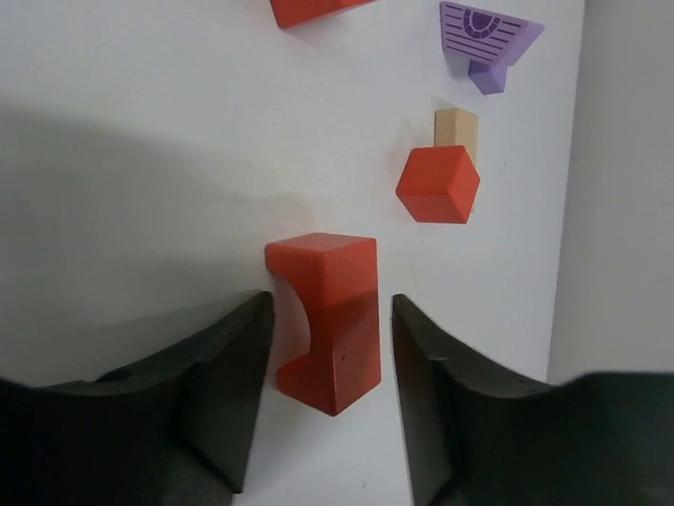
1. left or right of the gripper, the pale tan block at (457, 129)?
right
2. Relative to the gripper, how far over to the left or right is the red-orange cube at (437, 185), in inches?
right: 2.0 in
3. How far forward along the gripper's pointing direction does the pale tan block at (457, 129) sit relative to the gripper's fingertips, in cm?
12.2 cm
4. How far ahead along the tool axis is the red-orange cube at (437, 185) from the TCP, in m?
0.073 m
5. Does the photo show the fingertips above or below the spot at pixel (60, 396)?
above
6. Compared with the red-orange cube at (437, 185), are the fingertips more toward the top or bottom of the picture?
bottom
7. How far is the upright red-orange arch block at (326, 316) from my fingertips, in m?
0.015 m
